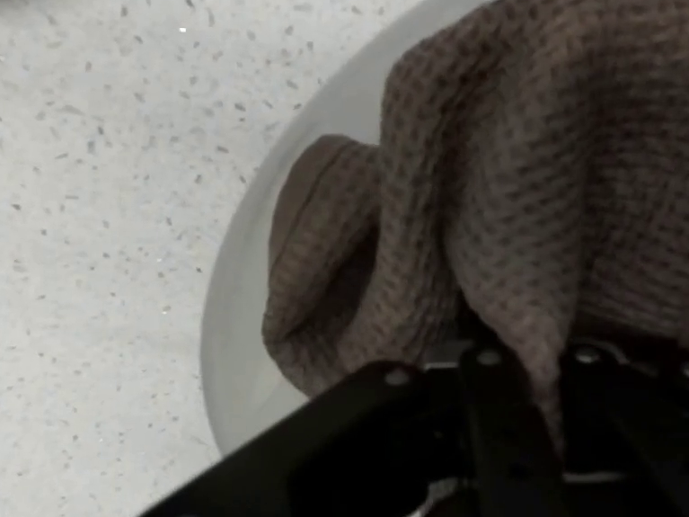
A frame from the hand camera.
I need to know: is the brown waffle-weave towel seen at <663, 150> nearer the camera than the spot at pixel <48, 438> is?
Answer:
Yep
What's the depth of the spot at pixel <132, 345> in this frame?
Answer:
25.7 centimeters
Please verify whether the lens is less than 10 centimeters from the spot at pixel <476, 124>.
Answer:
Nope
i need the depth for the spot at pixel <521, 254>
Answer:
12.4 centimeters
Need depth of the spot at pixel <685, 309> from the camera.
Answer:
12.9 centimeters
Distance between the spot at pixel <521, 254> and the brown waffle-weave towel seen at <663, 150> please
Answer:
3.3 centimeters
